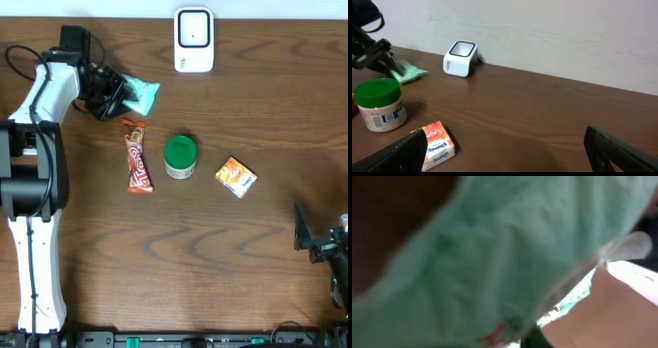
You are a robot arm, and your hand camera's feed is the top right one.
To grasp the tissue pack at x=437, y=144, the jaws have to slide left.
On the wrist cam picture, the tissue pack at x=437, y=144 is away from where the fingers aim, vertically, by 4.5 in down.
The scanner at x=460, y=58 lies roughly 17.0 in from the fingertips.
